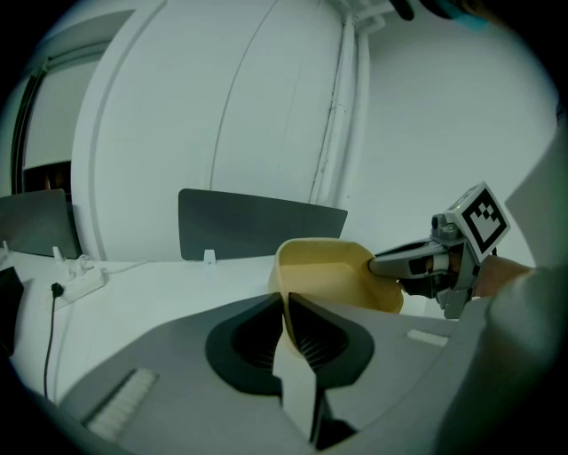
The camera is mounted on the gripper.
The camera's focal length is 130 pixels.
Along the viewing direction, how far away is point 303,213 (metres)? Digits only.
0.573

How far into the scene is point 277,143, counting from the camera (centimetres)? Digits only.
53.3

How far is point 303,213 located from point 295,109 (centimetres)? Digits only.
49.9

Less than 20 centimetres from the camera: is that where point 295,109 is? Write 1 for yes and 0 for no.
0

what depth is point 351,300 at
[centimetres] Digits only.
15.2

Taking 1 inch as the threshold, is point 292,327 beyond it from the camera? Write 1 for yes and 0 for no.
1

